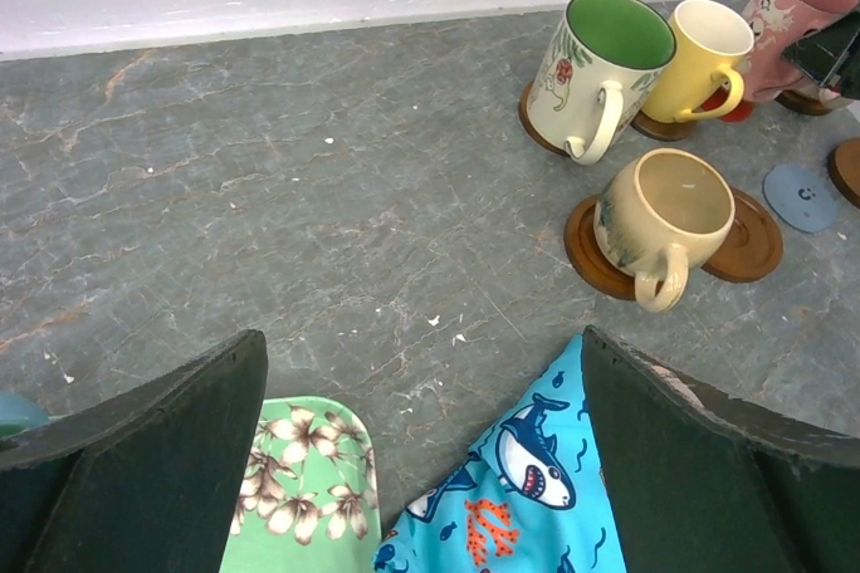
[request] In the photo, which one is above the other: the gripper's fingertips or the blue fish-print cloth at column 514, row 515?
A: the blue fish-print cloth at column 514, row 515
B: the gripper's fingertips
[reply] B
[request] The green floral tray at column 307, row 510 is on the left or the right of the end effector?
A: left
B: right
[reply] A
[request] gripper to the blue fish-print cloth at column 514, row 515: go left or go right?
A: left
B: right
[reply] B
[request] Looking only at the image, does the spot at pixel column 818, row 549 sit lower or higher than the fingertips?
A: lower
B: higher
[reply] A
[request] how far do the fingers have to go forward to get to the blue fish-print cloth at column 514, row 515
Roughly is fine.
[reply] 2 cm
